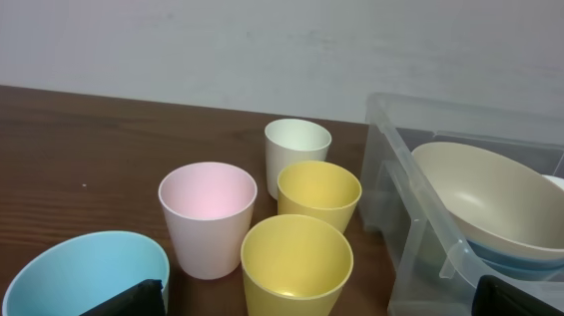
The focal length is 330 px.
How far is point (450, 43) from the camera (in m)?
0.556
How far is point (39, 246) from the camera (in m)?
0.284
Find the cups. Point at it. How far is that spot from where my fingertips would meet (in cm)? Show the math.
Where the fingertips would meet: at (309, 294), depth: about 9.5 cm
Cups: at (290, 314), depth: about 20.3 cm
Ahead = object depth - fingertip depth = 20.3 - 9.5 = 10.8 cm
Right of the fingertips: about -1.3 cm
Down from the fingertips: about 5.1 cm
Total distance = sqrt(ahead^2 + right^2 + down^2) = sqrt(10.8^2 + (-1.3)^2 + 5.1^2) = 12.0 cm
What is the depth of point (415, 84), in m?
0.591
